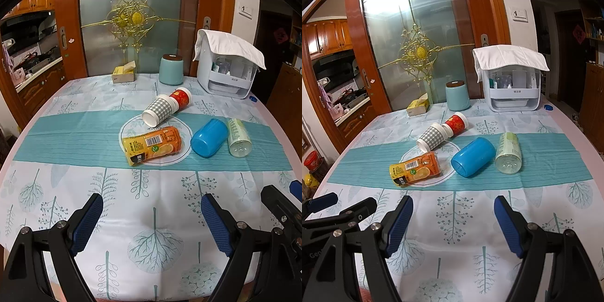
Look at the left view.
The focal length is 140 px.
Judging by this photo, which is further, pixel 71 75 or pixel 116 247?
pixel 71 75

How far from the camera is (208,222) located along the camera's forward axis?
0.306ft

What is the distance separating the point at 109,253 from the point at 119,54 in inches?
34.13

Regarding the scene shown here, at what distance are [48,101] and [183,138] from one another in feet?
2.183

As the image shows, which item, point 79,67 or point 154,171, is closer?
point 154,171

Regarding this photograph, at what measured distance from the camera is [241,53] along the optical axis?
0.381 meters

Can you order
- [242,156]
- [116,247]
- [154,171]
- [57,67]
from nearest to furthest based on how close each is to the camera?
1. [116,247]
2. [154,171]
3. [242,156]
4. [57,67]

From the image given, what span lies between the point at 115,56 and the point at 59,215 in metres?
0.797

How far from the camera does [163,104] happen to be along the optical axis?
38.9 cm

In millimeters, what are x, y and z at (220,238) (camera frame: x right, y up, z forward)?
(44, -55, 71)

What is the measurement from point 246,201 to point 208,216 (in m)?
0.259

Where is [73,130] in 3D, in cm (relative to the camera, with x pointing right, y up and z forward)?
(-24.8, 6.8, 40.5)

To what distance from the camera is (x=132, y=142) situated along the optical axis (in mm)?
291

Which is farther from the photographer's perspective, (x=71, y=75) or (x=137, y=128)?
(x=71, y=75)

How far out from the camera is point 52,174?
0.993 feet

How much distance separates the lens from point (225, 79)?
1.625ft

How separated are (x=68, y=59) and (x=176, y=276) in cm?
104.9

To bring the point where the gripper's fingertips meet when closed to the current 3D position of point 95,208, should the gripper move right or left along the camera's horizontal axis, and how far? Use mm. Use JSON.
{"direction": "left", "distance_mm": 43}

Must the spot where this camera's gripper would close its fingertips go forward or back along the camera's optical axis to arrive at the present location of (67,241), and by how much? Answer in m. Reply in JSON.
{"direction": "back", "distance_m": 0.069}

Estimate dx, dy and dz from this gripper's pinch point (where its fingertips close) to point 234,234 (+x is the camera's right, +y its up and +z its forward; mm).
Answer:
(49, -6, -67)

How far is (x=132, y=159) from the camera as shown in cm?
29.1

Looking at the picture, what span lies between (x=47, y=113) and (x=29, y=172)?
0.300 metres

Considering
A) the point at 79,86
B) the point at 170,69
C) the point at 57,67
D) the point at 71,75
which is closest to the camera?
the point at 170,69

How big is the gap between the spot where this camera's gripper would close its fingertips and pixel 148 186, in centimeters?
17.0

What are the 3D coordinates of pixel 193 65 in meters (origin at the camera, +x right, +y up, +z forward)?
(0.241, 0.486, 0.679)

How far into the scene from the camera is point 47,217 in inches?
9.09

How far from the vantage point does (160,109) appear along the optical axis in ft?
1.259
